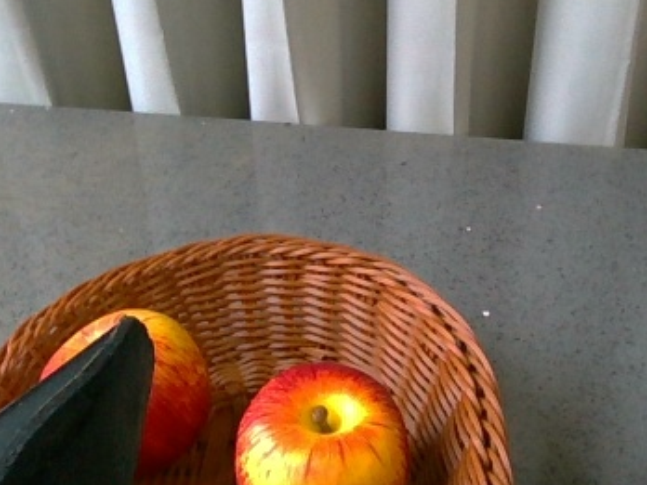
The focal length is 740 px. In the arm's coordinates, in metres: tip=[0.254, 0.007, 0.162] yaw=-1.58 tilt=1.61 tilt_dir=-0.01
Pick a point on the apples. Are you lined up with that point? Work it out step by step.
Apples: pixel (320, 454)
Where the gripper would land if it went straight down: below the picture
Offset right in the picture ≈ -0.025 m
Offset up in the picture ≈ 0.119 m
Picture right, in the arm's axes = (cos(yaw), sin(yaw)) = (cos(-1.58), sin(-1.58)) = (-0.009, -1.000)
Picture up, in the arm's axes = (-sin(yaw), cos(yaw)) = (1.000, -0.009)
Move = offset right · picture right + offset up · picture up = -0.025 · (-0.009, -1.000) + 0.119 · (1.000, -0.009) = (0.119, 0.024) m
New position = tip + move = (0.254, 0.007) + (0.119, 0.024) = (0.373, 0.031) m
Length of the move = √(0.119² + 0.024²) = 0.121 m
Lined up (within 0.02 m)? 0.121 ≥ 0.02, so no
